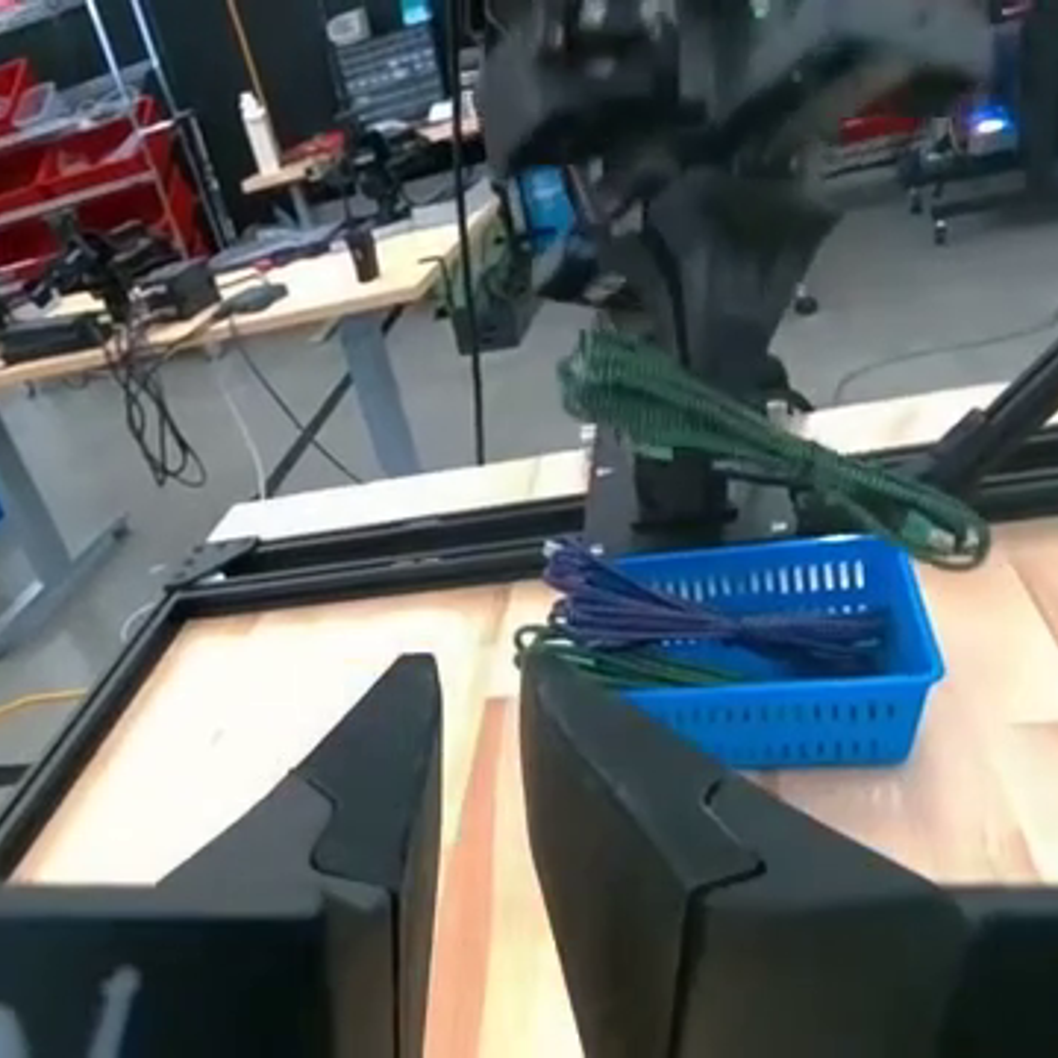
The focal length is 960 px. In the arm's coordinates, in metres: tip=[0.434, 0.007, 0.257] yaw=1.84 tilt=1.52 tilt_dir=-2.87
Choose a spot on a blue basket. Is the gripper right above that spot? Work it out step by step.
Blue basket: at (815, 721)
Spot straight below the gripper: below the image
Error right in the image: about 0.119 m
Error up in the image: about 0.245 m
Image right, in the arm's axes = (cos(yaw), sin(yaw)) = (cos(1.84), sin(1.84)) = (-0.266, 0.964)
Image up, in the arm's axes = (-sin(yaw), cos(yaw)) = (-0.964, -0.266)
Move = error right * image right + error up * image up = 0.119 * (-0.266, 0.964) + 0.245 * (-0.964, -0.266) = (-0.268, 0.050) m
Goal = tip + move = (0.434, 0.007) + (-0.268, 0.050) = (0.166, 0.057) m
Distance to move = sqrt((-0.268)^2 + 0.050^2) = 0.273 m
Lined up (within 0.02 m)? 0.273 >= 0.02, so no
